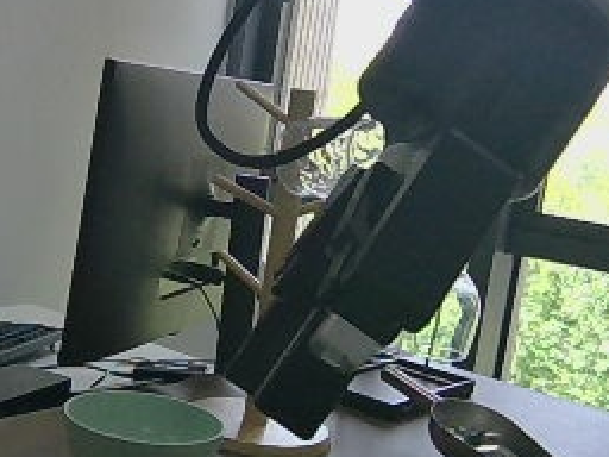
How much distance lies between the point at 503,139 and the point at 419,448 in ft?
2.64

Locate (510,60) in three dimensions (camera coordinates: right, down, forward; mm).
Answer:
(64, -53, 357)

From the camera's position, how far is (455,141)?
0.35m

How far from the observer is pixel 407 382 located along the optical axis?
1165 mm

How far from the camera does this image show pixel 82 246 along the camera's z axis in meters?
1.09

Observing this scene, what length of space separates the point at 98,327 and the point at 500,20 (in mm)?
844

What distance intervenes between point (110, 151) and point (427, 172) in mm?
774

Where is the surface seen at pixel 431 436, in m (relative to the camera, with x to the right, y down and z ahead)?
(0.122, 0.201, 1.086)

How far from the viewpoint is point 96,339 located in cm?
113.9

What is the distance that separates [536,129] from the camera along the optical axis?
1.181 ft

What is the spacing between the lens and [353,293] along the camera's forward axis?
35.7 cm

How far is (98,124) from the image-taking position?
107.8cm

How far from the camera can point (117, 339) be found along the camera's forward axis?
118.5 cm

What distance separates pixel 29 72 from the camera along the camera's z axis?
2.56 metres

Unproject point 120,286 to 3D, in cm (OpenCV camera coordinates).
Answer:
(-19.6, 6.2, 116.7)
